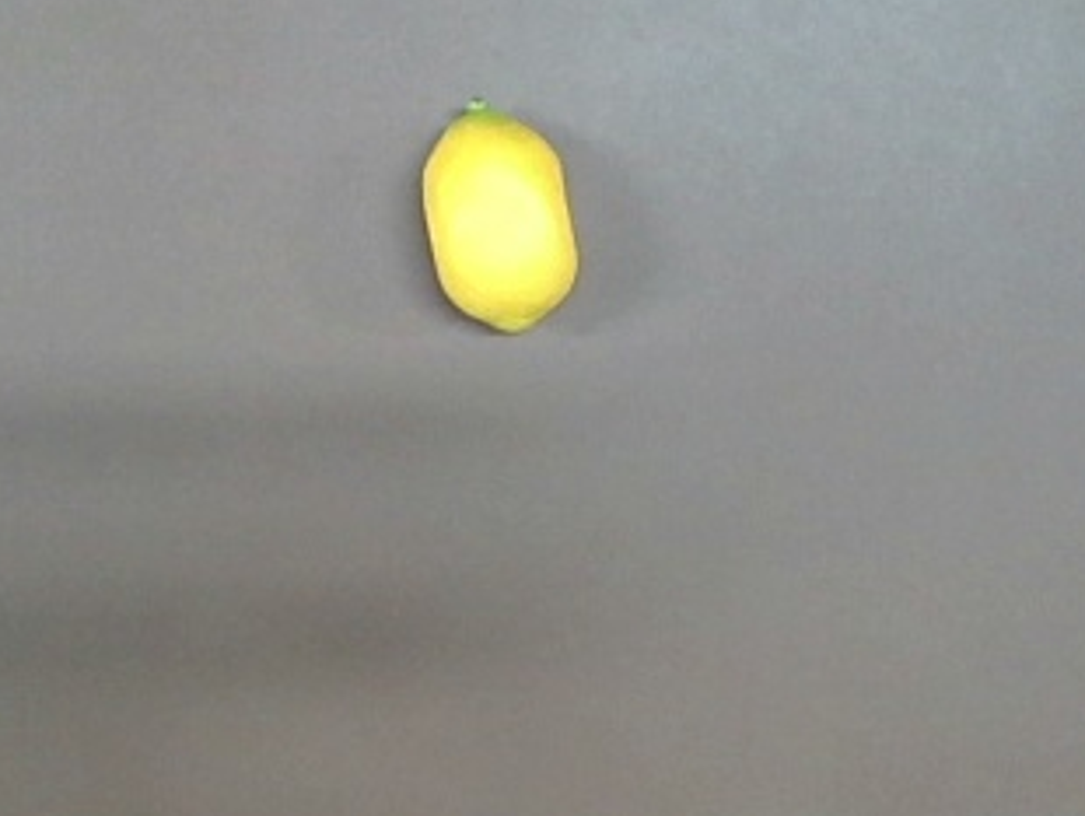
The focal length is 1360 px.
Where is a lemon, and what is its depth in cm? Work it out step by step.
Pixel: (498, 222)
Edge pixels: (474, 99), (520, 329)
Size in the image = √((520 - 474)² + (329 - 99)²) = 235 px
Physical size ≈ 9.3 cm
Distance = focal length × physical size / size in the image = 1360 × 9.3 / 235 = 53.8 cm
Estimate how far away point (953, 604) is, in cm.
60.4
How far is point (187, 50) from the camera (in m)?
0.566
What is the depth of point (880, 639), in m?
0.609
